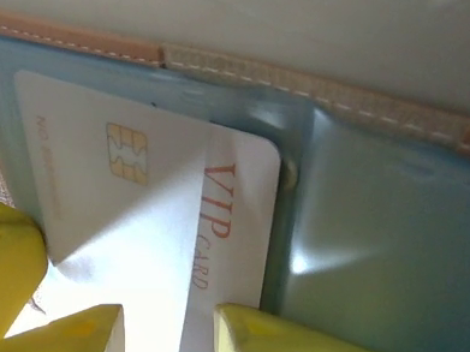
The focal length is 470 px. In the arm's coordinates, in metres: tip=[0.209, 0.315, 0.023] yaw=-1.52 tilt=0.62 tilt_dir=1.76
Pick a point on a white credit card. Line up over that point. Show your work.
White credit card: at (122, 165)
Spot straight below the gripper: (187, 310)
Error right in the picture ~ -0.016 m
Error up in the picture ~ 0.029 m
Picture right, in the arm's axes = (cos(yaw), sin(yaw)) = (cos(-1.52), sin(-1.52)) = (0.051, -0.999)
Picture up, in the arm's axes = (-sin(yaw), cos(yaw)) = (0.999, 0.051)
Move = error right * picture right + error up * picture up = -0.016 * (0.051, -0.999) + 0.029 * (0.999, 0.051) = (0.028, 0.017) m
Goal = tip + move = (0.209, 0.315) + (0.028, 0.017) = (0.237, 0.332) m
Length of the move = sqrt(0.028**2 + 0.017**2) = 0.033 m
Already lined up (within 0.02 m)? 0.033 >= 0.02, so no
